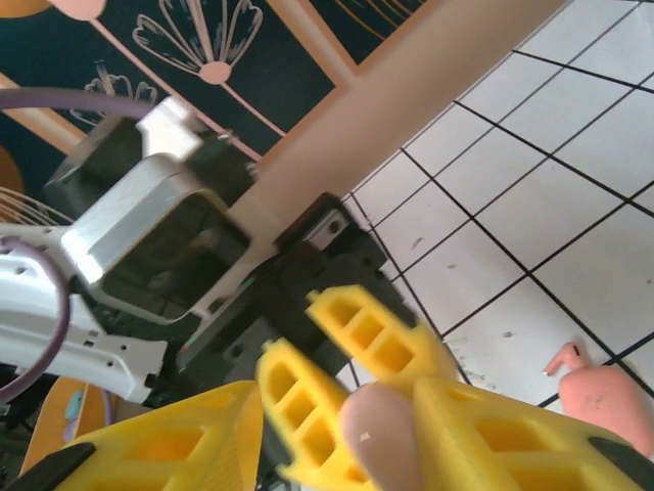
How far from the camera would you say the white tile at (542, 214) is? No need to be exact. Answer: roughly 39 cm
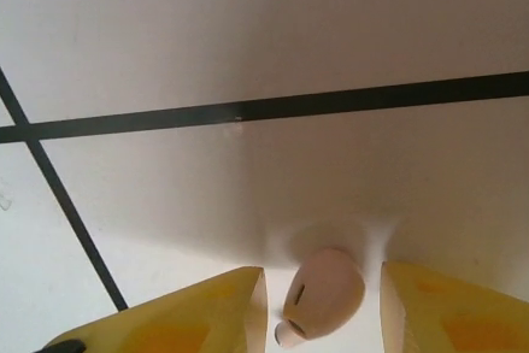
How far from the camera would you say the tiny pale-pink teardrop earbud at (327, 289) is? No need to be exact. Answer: roughly 9 cm
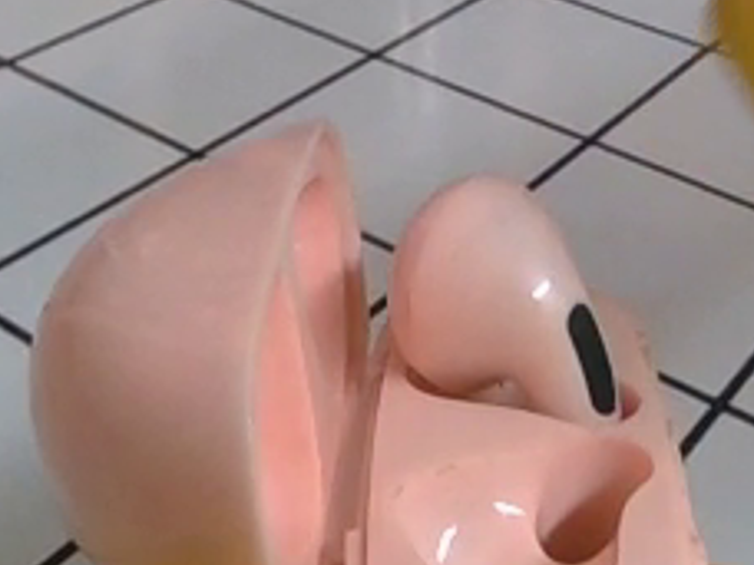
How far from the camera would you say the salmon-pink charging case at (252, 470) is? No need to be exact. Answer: roughly 6 cm
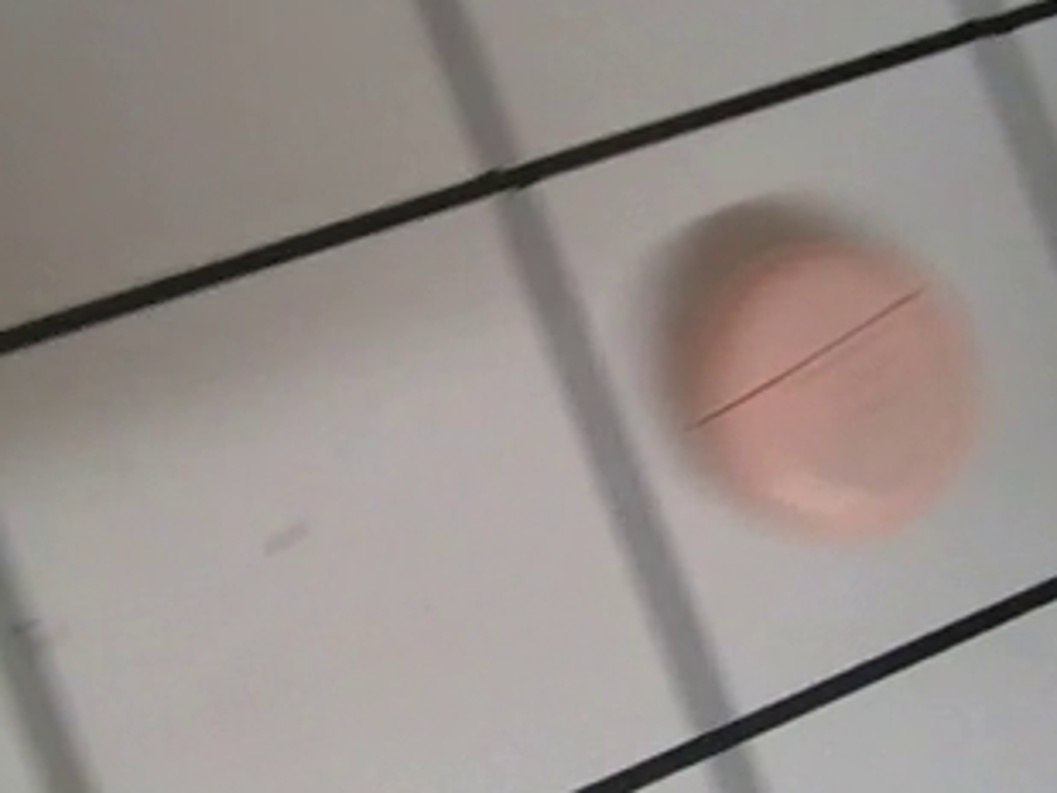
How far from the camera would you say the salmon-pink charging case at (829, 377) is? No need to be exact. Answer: roughly 21 cm
